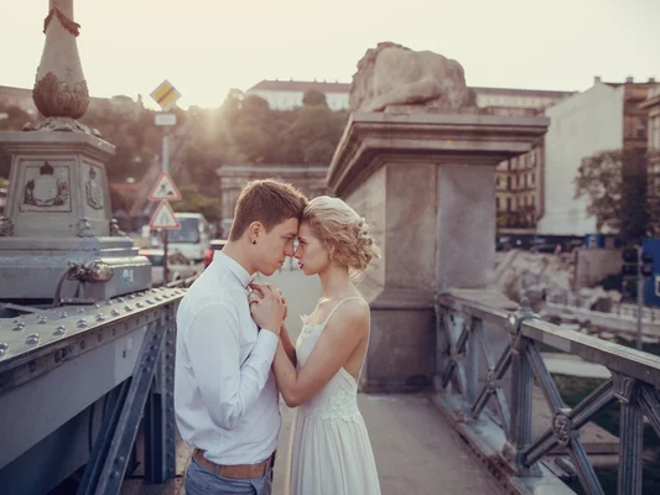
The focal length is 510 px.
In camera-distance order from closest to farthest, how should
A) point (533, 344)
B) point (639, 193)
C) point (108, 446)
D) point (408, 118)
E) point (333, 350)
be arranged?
point (333, 350)
point (108, 446)
point (533, 344)
point (408, 118)
point (639, 193)

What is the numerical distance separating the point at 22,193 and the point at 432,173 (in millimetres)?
3584

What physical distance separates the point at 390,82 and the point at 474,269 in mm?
2193

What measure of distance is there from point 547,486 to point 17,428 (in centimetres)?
290

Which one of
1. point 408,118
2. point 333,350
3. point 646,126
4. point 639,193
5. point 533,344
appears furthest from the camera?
point 646,126

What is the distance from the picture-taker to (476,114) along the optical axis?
192 inches

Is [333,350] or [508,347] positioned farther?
[508,347]

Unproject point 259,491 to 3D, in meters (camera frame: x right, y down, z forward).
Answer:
(-0.26, 0.88, 1.82)

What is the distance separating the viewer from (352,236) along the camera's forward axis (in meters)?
2.21

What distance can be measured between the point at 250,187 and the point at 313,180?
64955mm

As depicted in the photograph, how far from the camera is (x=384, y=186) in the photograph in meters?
5.11

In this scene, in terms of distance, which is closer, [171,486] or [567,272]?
[171,486]

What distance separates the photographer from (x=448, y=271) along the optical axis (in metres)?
5.09

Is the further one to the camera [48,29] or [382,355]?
[382,355]

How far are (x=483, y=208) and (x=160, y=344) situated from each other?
11.2 ft

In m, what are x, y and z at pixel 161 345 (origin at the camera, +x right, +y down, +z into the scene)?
(-1.06, 0.62, 3.18)

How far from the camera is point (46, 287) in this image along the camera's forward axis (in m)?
3.21

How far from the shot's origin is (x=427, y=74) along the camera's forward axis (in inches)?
213

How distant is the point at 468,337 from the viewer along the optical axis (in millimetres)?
4204

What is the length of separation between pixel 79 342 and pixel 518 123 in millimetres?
4249

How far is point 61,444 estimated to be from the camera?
2.59 metres

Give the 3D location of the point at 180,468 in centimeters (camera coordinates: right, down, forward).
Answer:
(-109, 160, 366)

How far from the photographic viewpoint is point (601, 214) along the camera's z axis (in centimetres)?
3863
